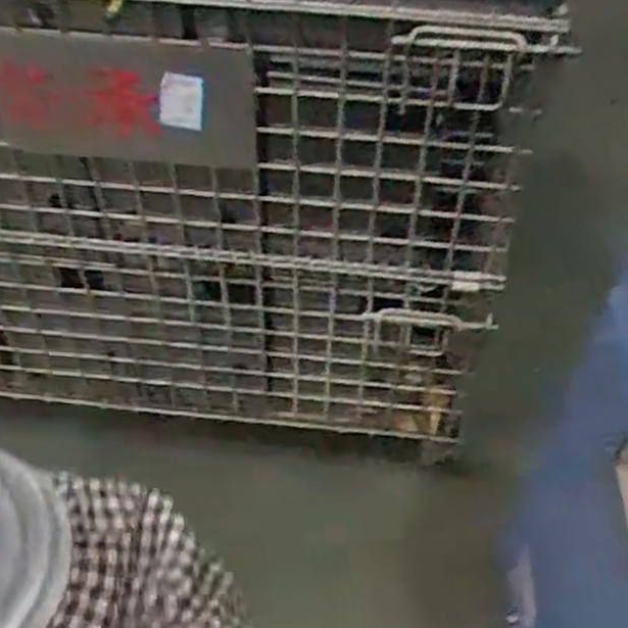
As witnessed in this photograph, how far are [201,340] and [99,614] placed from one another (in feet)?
2.669

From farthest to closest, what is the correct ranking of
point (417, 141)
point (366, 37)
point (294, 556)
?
point (294, 556) > point (417, 141) > point (366, 37)

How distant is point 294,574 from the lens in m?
1.183

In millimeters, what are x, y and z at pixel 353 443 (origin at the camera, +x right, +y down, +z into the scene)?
(64, 209, 1264)

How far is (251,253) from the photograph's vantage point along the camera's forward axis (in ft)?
3.240

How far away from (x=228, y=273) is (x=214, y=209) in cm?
9.9

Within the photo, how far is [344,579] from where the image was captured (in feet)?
3.833

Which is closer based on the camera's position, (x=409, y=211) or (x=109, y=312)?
(x=409, y=211)

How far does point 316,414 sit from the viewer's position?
1.234 m

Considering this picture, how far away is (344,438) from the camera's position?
49.68 inches

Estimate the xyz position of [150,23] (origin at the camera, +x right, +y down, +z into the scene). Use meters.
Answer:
(-0.158, -0.281, 0.760)

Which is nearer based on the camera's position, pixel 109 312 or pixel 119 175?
pixel 119 175

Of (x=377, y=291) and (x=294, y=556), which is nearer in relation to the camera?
(x=377, y=291)

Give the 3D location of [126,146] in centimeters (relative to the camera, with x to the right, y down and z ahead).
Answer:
(-21.5, -19.2, 89.8)

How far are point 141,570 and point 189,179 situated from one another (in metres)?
0.616

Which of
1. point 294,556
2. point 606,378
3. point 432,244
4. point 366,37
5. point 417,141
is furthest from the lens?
point 294,556

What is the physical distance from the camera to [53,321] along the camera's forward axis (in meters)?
1.136

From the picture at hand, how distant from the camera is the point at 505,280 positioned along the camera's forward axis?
0.981 m

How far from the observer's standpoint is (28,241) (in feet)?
3.320

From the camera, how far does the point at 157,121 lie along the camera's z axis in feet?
2.835

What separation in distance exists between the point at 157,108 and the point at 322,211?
226mm

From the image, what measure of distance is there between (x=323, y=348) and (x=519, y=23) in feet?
1.740

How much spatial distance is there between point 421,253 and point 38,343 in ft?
1.947
